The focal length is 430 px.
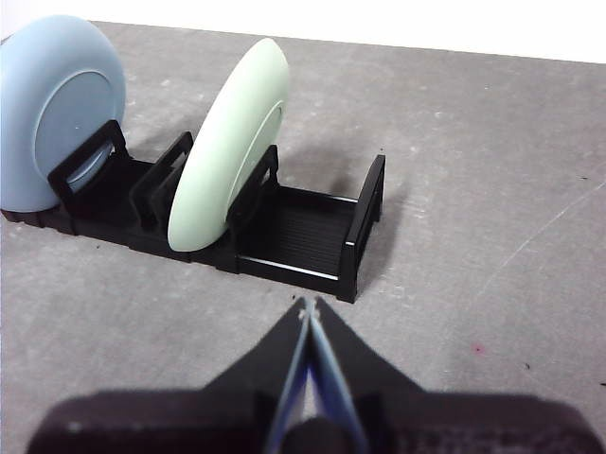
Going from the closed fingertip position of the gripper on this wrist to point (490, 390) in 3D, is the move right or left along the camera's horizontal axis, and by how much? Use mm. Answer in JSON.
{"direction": "right", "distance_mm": 134}

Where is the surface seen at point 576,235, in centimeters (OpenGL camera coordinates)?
(25.9, -1.0, -41.8)

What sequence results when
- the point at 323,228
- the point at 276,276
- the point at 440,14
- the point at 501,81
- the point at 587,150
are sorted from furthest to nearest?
the point at 440,14, the point at 501,81, the point at 587,150, the point at 323,228, the point at 276,276

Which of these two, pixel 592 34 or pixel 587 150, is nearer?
pixel 587 150

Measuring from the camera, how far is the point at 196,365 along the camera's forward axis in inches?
13.74

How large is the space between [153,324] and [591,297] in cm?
38.2

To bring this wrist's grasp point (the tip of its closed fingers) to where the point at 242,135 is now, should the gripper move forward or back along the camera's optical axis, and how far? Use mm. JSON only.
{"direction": "forward", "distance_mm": 167}

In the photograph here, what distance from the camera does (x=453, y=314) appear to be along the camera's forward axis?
367 mm

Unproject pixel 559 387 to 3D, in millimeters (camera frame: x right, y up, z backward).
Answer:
(185, -121, -319)

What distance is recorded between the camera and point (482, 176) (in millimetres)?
487

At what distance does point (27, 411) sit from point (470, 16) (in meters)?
0.748

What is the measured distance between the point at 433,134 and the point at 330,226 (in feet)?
0.690

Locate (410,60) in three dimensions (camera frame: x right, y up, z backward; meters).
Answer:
(0.161, 0.268, -0.692)

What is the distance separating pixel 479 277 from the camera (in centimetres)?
39.1

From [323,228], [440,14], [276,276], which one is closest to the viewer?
[276,276]

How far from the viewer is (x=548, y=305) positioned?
36.7 centimetres

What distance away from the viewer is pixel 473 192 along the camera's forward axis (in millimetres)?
470

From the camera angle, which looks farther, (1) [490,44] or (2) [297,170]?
(1) [490,44]

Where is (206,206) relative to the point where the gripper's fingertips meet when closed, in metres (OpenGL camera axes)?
(-0.076, 0.040, -0.179)

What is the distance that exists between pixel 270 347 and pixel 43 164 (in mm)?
398

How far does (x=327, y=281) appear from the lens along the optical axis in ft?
1.249

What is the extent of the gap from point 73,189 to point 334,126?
32.4 centimetres

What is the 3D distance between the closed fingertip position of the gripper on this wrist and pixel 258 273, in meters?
0.277

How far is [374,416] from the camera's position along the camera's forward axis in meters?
0.061

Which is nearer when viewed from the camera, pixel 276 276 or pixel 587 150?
pixel 276 276

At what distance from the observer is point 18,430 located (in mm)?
319

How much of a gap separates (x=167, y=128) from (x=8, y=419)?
1.300 ft
